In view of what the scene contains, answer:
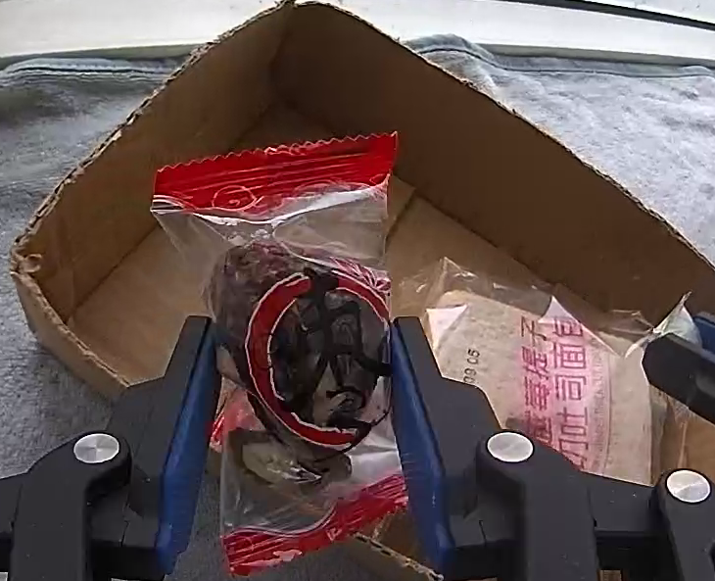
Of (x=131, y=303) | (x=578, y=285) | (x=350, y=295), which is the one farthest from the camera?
(x=578, y=285)

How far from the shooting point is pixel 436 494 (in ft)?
0.257

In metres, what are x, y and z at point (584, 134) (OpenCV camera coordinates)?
(0.145, -0.093, 0.354)

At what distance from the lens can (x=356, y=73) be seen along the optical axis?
24.7cm

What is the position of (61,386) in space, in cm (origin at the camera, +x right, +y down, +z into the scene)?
(-10.0, 3.7, 18.9)

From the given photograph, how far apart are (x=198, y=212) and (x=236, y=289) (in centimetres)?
2.0

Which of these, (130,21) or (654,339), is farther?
(130,21)

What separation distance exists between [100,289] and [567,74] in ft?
1.076

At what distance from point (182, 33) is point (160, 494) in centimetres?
24.4

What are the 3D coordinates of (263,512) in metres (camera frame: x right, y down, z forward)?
(-0.017, 0.044, 0.112)

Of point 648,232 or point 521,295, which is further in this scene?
point 648,232

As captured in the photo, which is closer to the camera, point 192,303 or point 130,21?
point 192,303

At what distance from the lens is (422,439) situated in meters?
0.087

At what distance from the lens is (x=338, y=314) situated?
0.109 metres

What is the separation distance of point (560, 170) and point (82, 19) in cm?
22.7

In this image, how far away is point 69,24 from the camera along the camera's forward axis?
0.771 ft

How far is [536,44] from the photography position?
14.21 inches

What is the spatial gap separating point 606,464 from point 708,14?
19.27 inches

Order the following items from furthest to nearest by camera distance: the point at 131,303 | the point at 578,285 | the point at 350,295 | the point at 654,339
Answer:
the point at 578,285
the point at 131,303
the point at 654,339
the point at 350,295

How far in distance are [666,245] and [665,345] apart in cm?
8.6

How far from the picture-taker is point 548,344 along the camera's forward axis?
213 millimetres

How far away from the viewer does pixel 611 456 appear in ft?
0.662

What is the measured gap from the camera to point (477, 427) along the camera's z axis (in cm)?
8.9
